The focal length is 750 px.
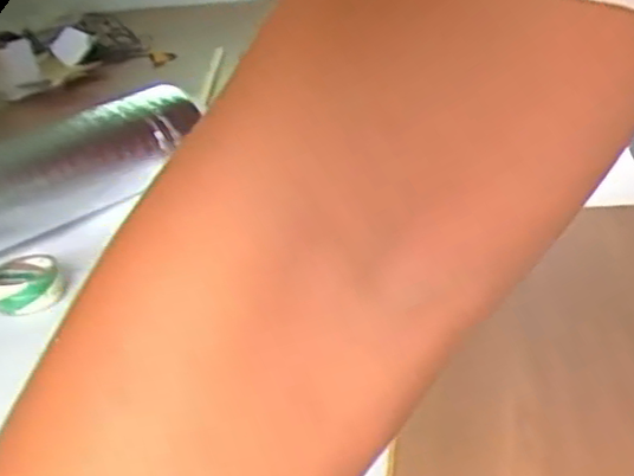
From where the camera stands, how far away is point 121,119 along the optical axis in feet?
3.858

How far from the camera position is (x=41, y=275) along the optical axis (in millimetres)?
967

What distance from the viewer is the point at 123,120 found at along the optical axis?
1174mm

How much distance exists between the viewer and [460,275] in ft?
0.542

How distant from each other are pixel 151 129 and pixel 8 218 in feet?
0.833

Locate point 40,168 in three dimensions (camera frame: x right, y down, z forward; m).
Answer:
(-0.388, -0.097, 1.083)

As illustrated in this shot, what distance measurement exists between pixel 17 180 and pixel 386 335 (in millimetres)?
995

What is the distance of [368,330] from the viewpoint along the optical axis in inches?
6.69

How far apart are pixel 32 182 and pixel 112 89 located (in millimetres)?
1050

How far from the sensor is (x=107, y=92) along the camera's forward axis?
6.706ft

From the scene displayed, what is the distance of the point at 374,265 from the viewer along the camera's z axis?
0.535 ft

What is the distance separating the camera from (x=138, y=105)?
119.5cm

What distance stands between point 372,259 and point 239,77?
0.167 ft

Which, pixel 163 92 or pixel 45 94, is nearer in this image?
pixel 163 92

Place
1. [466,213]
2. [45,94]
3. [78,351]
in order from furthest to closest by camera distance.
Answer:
[45,94]
[78,351]
[466,213]

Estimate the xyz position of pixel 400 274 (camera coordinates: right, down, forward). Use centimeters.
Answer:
(1.8, 0.8, 16.4)

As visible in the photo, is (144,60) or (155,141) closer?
(155,141)

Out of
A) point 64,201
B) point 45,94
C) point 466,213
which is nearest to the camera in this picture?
point 466,213

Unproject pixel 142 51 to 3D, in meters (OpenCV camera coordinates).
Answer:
(-0.477, -0.511, 2.098)

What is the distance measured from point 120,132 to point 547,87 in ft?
3.584

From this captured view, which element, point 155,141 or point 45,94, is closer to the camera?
point 155,141

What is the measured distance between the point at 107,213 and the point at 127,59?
106.9 centimetres

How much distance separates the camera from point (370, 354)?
0.173m
